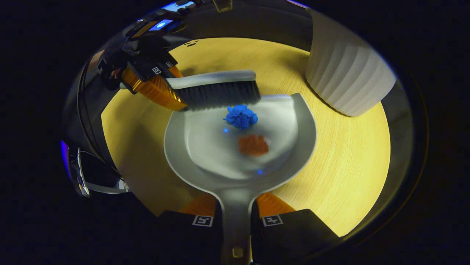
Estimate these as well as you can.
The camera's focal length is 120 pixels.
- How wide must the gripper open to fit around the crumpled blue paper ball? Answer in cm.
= 4.8
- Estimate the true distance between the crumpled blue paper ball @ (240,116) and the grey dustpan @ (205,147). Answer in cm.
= 7.3
